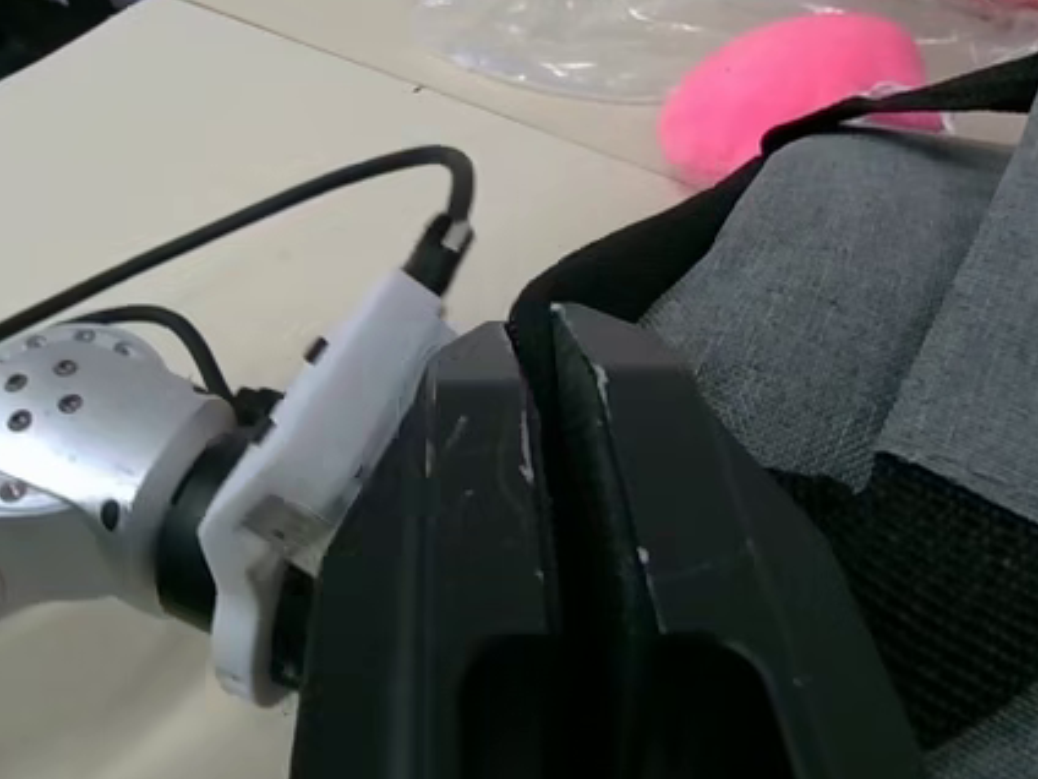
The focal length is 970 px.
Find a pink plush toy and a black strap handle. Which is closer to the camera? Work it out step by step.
Pink plush toy: at (779, 72), depth ≈ 36.4 cm
Black strap handle: at (1004, 86), depth ≈ 15.6 cm
Compare the depths: 15.6 < 36.4
Answer: black strap handle
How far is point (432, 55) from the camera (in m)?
0.531
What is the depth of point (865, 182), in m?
0.133
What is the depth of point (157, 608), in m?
0.220
